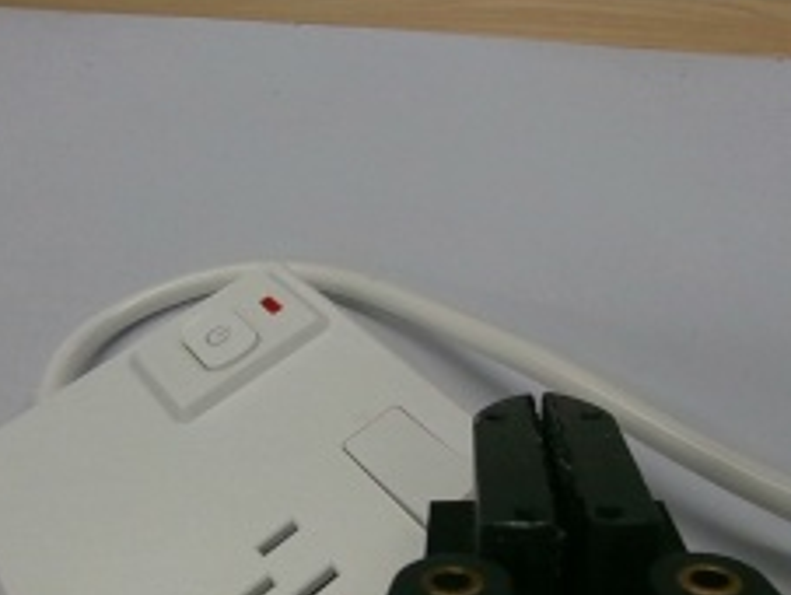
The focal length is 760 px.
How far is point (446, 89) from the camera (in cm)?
27.8
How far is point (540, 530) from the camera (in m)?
0.08
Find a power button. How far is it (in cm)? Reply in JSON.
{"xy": [222, 337], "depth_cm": 16.5}
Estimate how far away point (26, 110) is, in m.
0.32
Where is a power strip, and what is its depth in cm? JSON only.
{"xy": [197, 498], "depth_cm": 14.1}
